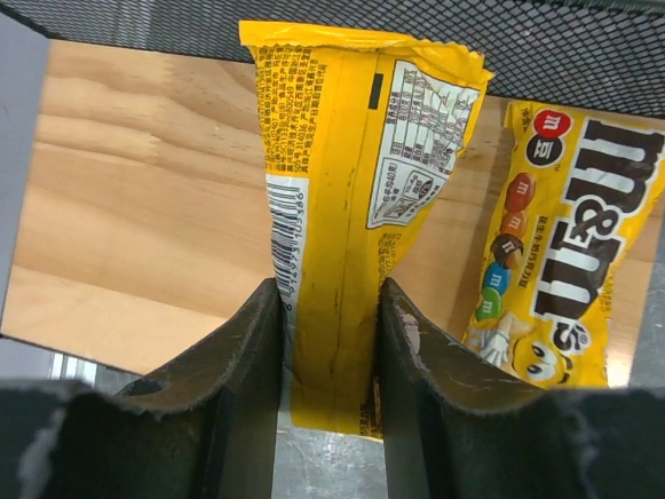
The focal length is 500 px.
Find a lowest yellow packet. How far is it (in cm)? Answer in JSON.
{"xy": [370, 95], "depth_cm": 11.1}
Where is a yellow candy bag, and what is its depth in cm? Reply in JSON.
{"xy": [593, 164], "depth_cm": 16.7}
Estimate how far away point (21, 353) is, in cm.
26.2
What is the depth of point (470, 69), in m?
0.11
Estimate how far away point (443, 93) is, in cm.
11.4
